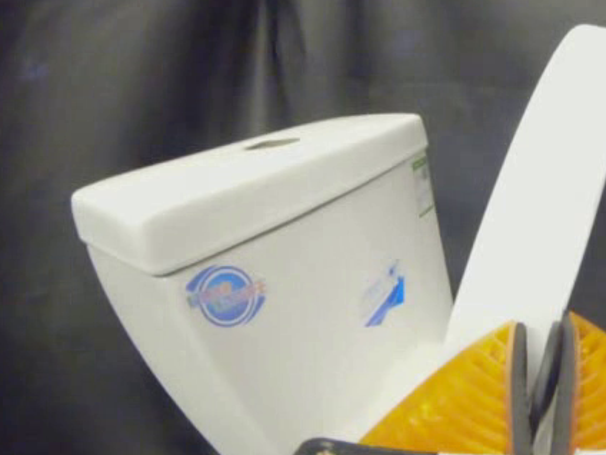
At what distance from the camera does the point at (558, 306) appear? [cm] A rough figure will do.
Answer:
roughly 13 centimetres
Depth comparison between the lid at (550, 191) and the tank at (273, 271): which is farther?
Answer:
the tank
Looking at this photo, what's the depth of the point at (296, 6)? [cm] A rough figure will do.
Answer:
roughly 69 centimetres
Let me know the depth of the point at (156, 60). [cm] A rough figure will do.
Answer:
roughly 56 centimetres
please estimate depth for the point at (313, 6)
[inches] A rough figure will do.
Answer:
roughly 27 inches
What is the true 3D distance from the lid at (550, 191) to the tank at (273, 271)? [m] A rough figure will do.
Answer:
roughly 0.20 metres
